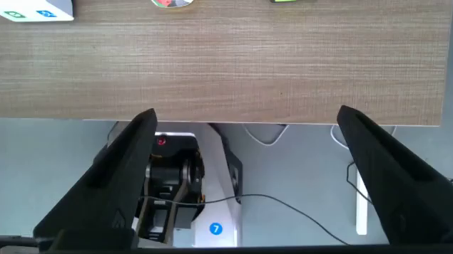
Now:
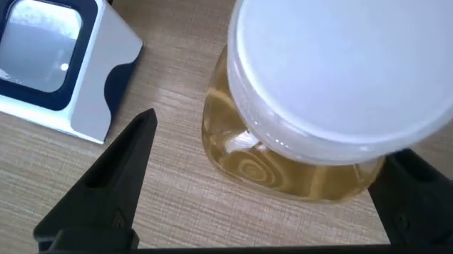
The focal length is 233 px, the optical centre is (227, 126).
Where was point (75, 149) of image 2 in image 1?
[58, 35]
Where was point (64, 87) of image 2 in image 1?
out of view
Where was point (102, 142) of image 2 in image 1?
[72, 18]
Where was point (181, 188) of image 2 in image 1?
[133, 35]
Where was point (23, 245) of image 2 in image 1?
[55, 101]
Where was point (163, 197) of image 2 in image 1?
[124, 44]
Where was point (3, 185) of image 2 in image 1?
[25, 73]
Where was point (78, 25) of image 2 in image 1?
out of view
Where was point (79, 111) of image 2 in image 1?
out of view
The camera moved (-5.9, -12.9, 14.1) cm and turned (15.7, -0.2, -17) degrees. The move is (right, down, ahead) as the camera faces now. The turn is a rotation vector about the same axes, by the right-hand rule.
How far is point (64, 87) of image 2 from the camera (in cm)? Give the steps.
Same point in image 1: out of view, so can't triangulate
Depth ≈ 17.6 cm
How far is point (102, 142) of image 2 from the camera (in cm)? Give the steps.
Same point in image 1: (72, 18)
Lens distortion: small
With the camera's turn undone = (72, 18) rotated by (-15.7, 0.2, 17) degrees = (114, 53)
Disparity in y = 53 - 142 = -89 px
Pixels from centre = 53 - 126 = -73 px
Depth = (focal length * move down - pixels from centre * move ahead) / disparity = (233 * (-12.9) - (-73) * 14.1) / (-89) = (-3005.7 - (-1029.3)) / (-89) = -1976.4 / (-89) = 22.2 cm
